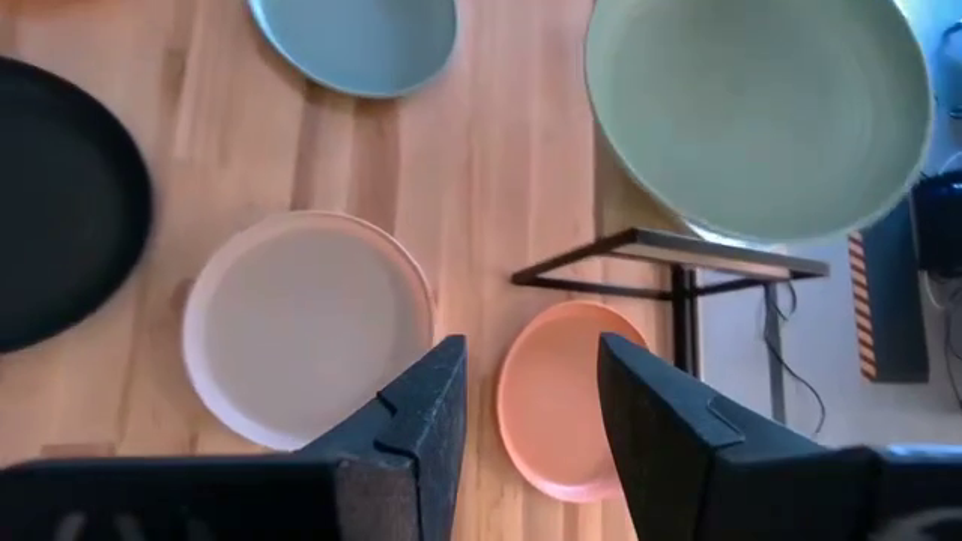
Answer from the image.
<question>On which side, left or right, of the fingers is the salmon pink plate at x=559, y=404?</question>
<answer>right</answer>
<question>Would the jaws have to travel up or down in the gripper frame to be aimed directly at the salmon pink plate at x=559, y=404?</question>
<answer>down</answer>
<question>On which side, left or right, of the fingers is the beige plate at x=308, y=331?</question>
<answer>left</answer>
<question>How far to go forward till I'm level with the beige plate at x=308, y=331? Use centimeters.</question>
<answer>25.3</answer>
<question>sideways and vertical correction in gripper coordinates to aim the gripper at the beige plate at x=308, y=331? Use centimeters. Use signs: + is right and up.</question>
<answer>-15.7, -12.7</answer>
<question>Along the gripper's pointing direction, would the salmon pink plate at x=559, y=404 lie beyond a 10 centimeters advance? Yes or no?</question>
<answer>Yes.</answer>
